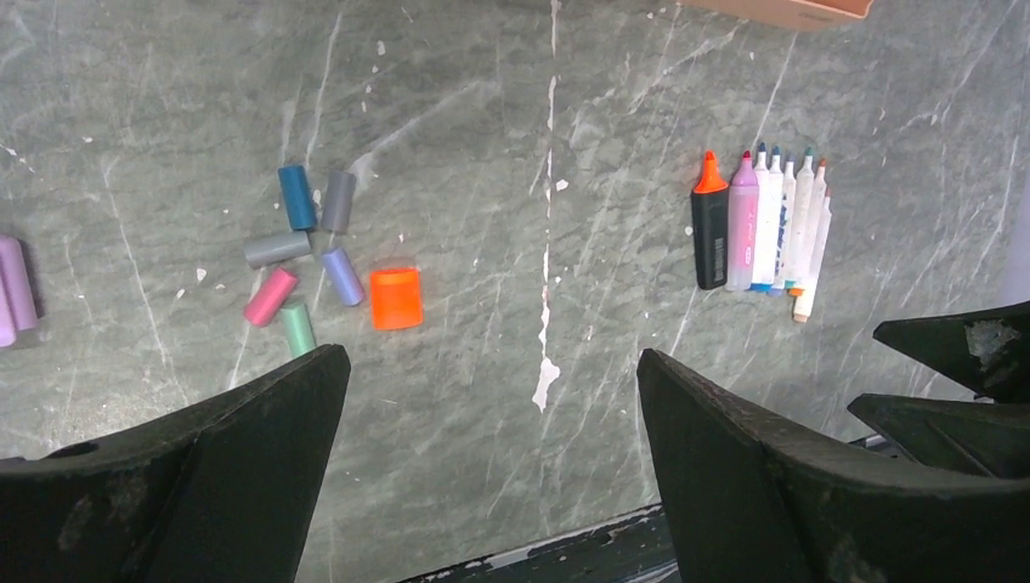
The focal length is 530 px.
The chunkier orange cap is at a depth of two hundred eighty-three millimetres.
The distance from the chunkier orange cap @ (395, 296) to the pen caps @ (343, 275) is twenty-nine millimetres.
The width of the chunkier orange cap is twenty-six millimetres.
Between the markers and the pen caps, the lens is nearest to the pen caps.
